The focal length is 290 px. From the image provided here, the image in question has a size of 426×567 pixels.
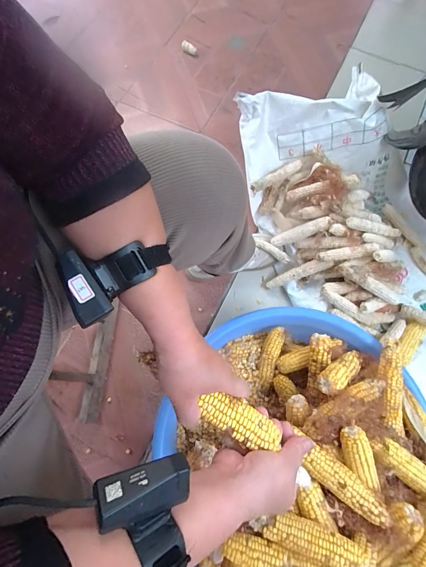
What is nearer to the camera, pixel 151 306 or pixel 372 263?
pixel 151 306

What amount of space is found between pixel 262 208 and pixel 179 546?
691 mm

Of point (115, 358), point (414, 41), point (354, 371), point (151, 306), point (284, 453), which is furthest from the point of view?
point (414, 41)

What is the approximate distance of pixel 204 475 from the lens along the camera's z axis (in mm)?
284

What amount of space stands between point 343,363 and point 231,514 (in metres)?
0.34

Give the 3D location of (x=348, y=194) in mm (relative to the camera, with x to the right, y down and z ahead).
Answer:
(322, -213, 698)

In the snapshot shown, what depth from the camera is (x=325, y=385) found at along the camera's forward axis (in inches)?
18.46

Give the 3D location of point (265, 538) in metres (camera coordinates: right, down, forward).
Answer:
(0.070, 0.338, 0.389)

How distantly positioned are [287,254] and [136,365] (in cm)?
46.5

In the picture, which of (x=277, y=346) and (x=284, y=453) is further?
(x=277, y=346)

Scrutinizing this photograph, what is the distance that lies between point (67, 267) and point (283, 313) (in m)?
0.42

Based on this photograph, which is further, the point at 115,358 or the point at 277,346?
the point at 115,358

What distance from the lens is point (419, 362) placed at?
70.4cm

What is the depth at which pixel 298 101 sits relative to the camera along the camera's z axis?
2.315 ft

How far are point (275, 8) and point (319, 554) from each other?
1.57 meters

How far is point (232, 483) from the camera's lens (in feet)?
0.90

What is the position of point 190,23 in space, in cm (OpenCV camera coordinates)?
(-8.1, -92.9, 104.8)

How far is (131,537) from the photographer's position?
0.22 m

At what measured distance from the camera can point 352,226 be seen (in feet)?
2.23

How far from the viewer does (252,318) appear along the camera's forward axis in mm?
583

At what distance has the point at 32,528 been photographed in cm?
21.7

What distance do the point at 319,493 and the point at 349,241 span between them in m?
0.51

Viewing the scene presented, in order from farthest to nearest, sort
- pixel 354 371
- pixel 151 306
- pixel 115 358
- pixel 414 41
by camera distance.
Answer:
pixel 414 41 → pixel 115 358 → pixel 354 371 → pixel 151 306
